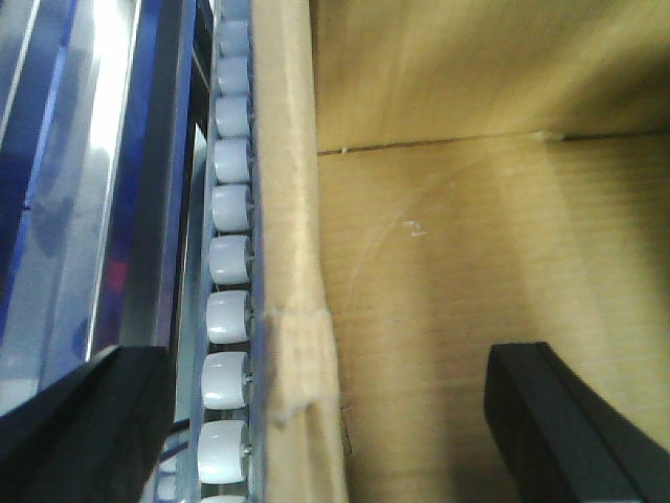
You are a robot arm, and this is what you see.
(1) Point to any small round plastic rollers, then give the depth in metres.
Solution: (228, 263), 0.302 metres
(2) What's the range from the camera to pixel (619, 180), in metres?
Solution: It's 0.321 metres away.
(3) distance camera pixel (261, 369)
Answer in metres.
Solution: About 0.091 metres.
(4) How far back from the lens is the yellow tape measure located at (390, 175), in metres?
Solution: I'd need a view that shows the yellow tape measure, and this one doesn't.
